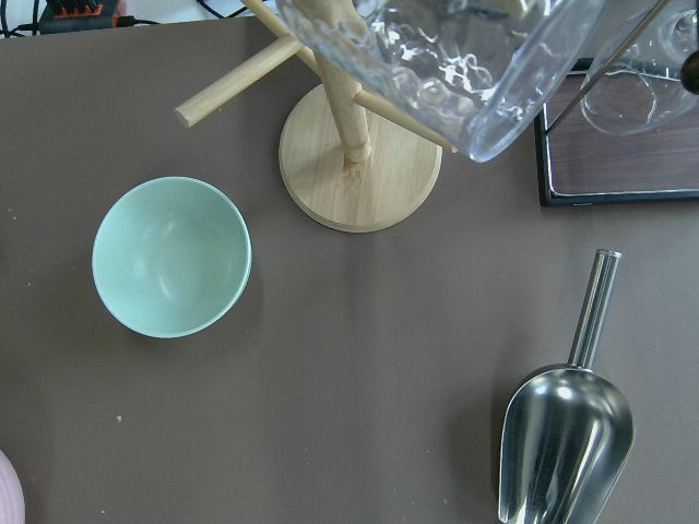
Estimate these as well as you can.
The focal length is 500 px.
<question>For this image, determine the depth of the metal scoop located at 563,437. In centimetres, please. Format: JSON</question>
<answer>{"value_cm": 40.7}</answer>
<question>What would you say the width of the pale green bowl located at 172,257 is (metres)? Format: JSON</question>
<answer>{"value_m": 0.135}</answer>
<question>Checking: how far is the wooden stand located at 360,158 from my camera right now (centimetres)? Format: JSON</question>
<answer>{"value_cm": 45.2}</answer>
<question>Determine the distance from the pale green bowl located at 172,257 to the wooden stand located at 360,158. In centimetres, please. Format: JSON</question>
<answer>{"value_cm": 19.4}</answer>
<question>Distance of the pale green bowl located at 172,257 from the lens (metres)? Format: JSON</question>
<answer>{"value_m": 0.461}</answer>
